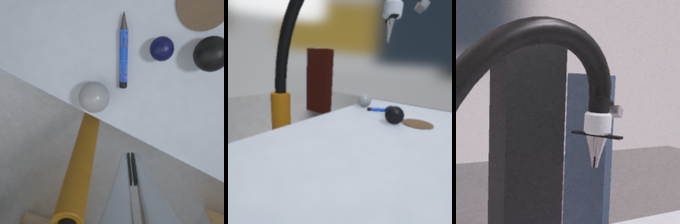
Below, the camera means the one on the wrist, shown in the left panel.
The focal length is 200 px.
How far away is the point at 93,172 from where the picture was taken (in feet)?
5.294

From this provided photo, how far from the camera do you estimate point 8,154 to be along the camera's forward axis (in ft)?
5.076

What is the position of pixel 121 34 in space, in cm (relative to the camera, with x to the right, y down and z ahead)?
(1.5, -12.5, 32.4)

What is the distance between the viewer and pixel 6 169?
63.76 inches

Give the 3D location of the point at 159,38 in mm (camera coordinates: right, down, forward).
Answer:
(75, -116, 311)

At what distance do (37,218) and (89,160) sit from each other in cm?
150.2

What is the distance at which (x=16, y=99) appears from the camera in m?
1.322

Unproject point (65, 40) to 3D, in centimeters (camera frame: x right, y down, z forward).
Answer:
(-7.9, -12.1, 34.4)

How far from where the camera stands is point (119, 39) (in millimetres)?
331

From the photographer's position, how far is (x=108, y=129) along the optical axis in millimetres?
1415

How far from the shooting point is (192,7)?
30.9 cm

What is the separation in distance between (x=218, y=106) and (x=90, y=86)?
25.8cm

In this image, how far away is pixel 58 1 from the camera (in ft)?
1.036

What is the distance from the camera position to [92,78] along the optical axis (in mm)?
374

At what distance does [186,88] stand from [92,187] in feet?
4.996
